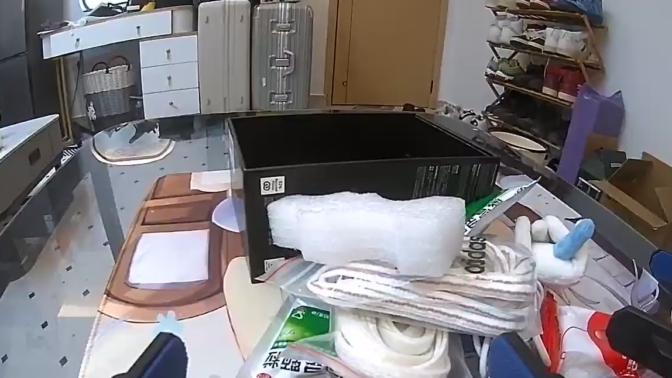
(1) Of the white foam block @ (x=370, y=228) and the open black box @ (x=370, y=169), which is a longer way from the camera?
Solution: open black box
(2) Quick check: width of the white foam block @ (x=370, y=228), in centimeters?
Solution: 3.0
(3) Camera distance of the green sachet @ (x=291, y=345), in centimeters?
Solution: 13.9
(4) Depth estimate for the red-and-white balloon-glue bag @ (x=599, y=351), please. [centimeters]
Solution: 14.5
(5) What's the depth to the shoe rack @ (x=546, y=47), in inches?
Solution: 51.3
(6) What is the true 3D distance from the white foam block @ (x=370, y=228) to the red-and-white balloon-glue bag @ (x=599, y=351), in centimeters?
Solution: 13.9
